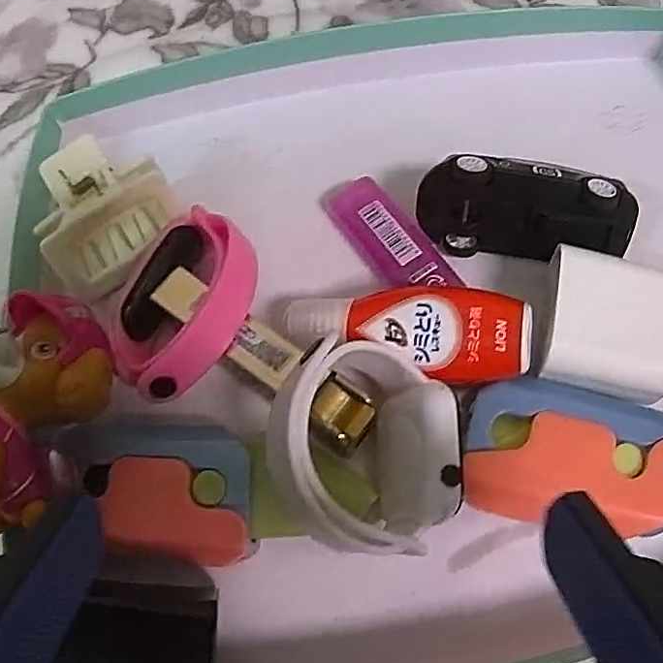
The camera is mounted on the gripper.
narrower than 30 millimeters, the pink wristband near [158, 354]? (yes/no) No.
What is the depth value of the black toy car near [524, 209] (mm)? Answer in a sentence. From the viewpoint of this photo, the black toy car near [524, 209] is 184 millimeters away.
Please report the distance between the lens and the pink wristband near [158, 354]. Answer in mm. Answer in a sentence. In this image, the depth of the pink wristband near [158, 354] is roughly 167 millimeters.
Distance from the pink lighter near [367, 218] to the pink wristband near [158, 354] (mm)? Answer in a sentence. Measured in 3D, the distance from the pink wristband near [158, 354] to the pink lighter near [367, 218] is 86 millimeters.
